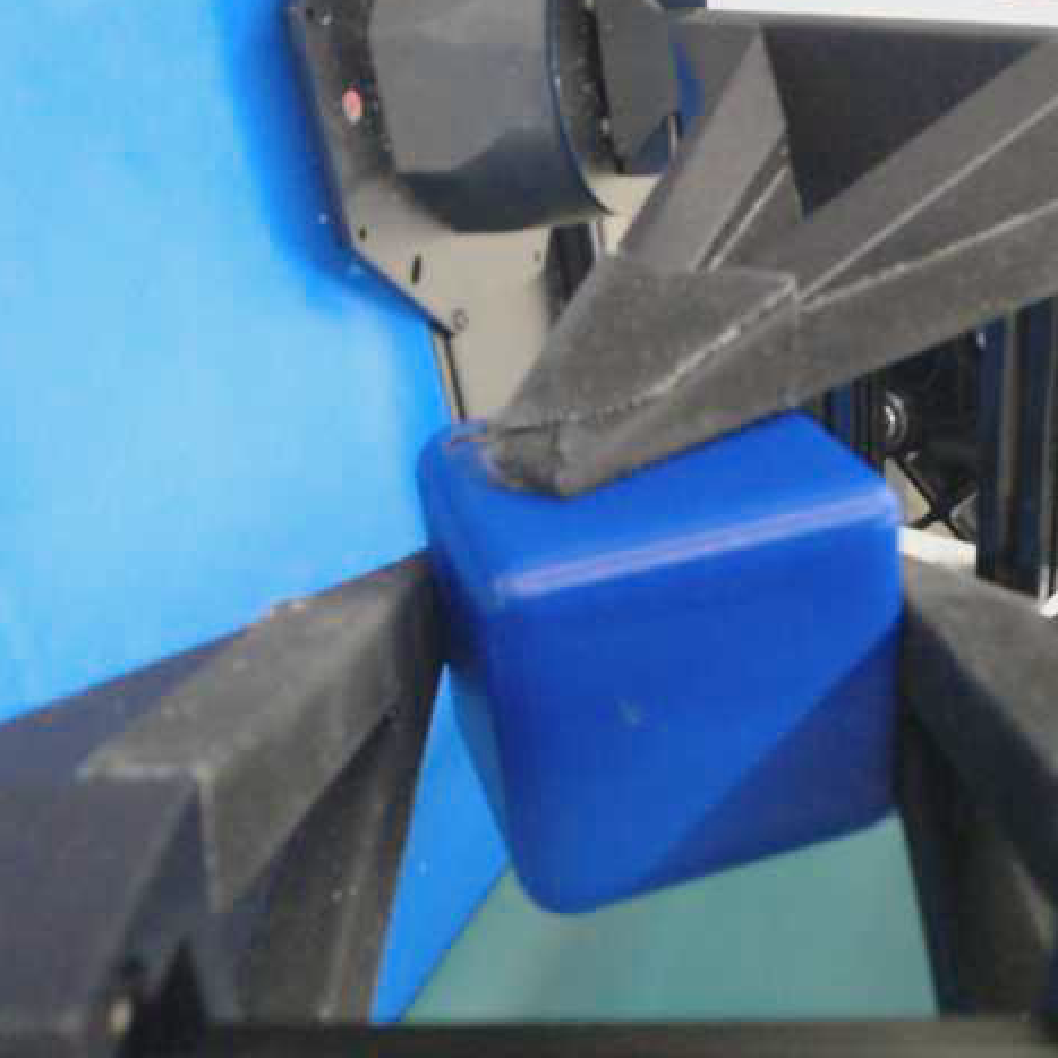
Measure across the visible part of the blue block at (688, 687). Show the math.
Physical size ~ 4.1 cm
Edges: (656, 468), (715, 869)
Size in the image = sqrt((715 - 656)**2 + (869 - 468)**2) = 405 px
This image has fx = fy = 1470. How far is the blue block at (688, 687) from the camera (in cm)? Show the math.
Depth = focal length * physical size / size in the image = 1470 * 4.1 / 405 = 14.9 cm
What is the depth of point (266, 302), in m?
0.50
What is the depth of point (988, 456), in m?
0.21
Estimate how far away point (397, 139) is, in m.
0.53
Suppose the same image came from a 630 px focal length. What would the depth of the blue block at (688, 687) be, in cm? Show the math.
Depth = focal length * physical size / size in the image = 630 * 4.1 / 405 = 6.4 cm
